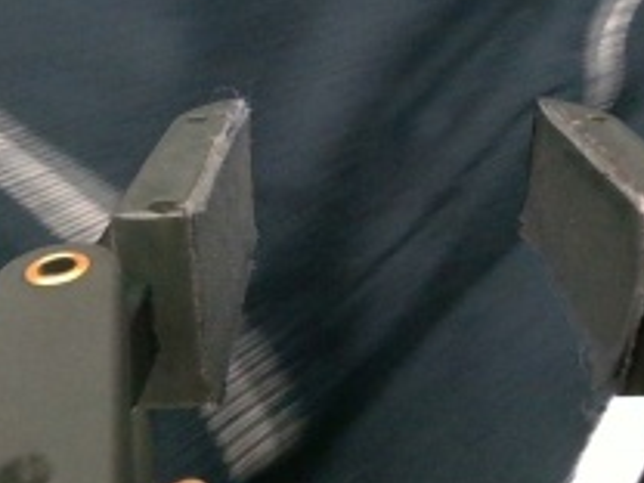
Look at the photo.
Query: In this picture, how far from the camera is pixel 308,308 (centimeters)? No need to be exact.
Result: 15 centimeters
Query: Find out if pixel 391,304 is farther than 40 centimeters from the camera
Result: No
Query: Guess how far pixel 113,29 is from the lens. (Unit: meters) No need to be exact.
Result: 0.17 meters
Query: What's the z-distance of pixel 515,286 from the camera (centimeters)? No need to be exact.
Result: 15 centimeters
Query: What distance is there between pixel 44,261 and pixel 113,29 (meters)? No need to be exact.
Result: 0.11 meters
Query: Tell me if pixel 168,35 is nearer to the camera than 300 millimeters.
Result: Yes
